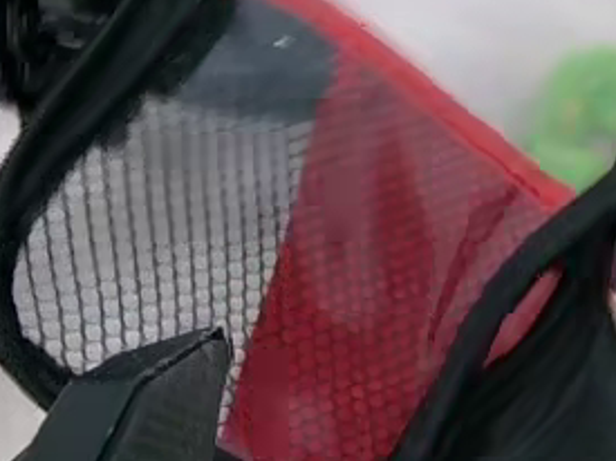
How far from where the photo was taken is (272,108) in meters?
0.247

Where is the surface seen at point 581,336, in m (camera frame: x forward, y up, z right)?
(0.246, -0.030, 0.078)

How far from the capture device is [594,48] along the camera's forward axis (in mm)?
338

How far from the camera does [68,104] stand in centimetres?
22.1

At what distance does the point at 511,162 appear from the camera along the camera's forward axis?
273 millimetres

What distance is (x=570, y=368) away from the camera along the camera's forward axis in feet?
0.789

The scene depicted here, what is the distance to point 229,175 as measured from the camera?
0.803ft

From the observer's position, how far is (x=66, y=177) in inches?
8.65

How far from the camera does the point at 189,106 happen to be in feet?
0.775

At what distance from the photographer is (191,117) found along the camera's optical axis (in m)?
0.237

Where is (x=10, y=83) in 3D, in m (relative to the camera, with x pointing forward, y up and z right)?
(0.247, 0.039, -0.078)
